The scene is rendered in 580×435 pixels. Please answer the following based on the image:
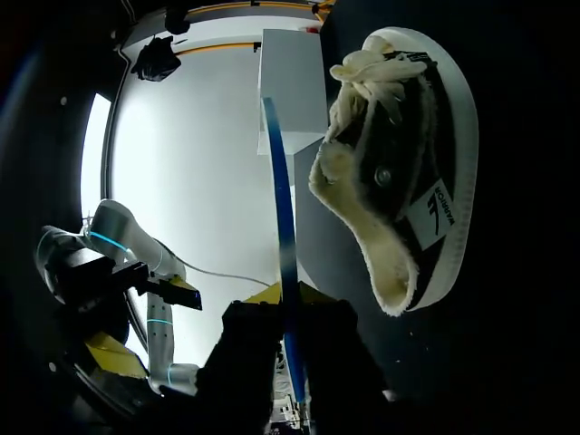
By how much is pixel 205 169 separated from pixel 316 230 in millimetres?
1246

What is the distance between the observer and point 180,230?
1.408 meters

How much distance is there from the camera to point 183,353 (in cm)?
144.0

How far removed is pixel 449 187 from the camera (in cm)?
8.6

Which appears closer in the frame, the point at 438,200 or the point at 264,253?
the point at 438,200

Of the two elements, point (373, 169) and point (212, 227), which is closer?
point (373, 169)

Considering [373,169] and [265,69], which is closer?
[373,169]

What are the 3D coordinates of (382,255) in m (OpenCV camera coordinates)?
(0.080, 0.035, 0.153)

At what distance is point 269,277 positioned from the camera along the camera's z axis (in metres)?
1.596

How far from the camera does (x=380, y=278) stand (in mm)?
155

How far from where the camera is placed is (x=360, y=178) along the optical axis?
87mm

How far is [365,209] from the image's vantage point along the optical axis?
9.0 cm

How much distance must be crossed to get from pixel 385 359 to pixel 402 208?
235 millimetres

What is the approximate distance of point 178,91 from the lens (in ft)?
4.043

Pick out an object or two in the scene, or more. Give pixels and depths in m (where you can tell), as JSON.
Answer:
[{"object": "dark shoe", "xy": [399, 163], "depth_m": 0.087}, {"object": "insole", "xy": [279, 181]}]

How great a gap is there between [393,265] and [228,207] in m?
1.452

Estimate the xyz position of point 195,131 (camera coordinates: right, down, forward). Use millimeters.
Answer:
(-808, -699, 1329)

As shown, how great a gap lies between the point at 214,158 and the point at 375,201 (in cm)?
153.6
